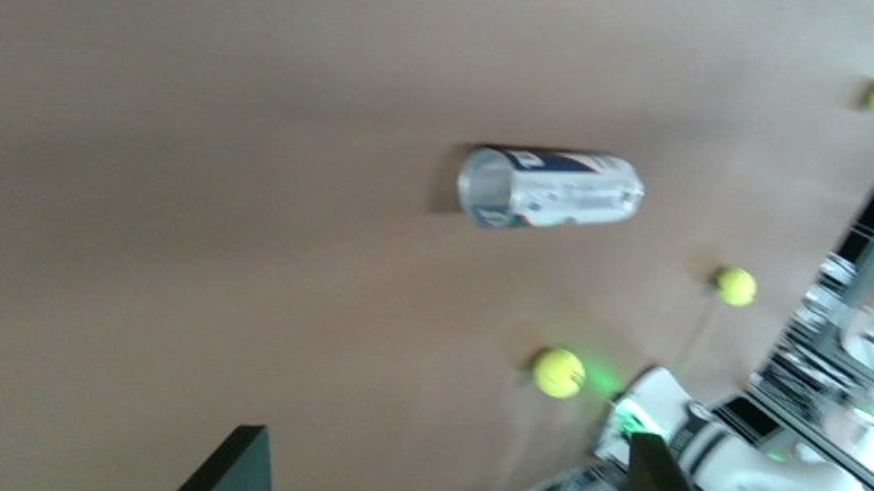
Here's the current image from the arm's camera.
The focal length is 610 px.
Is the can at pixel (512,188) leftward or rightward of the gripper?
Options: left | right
right

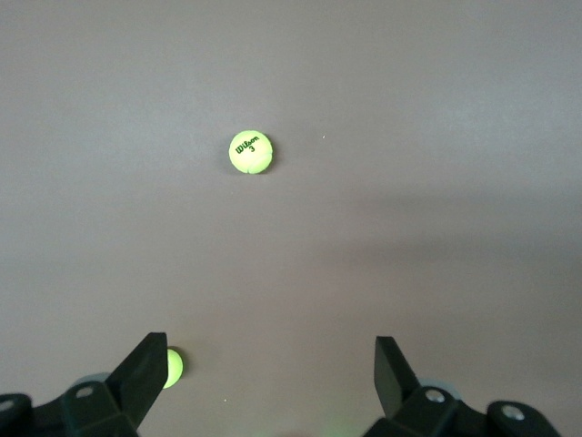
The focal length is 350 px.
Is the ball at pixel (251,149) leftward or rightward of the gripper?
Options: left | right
left

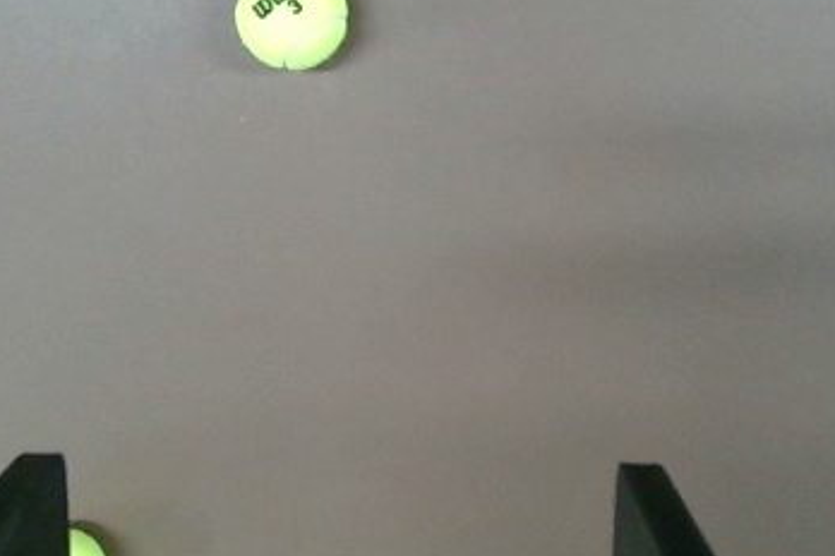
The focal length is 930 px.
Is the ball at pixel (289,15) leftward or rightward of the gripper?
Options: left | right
left

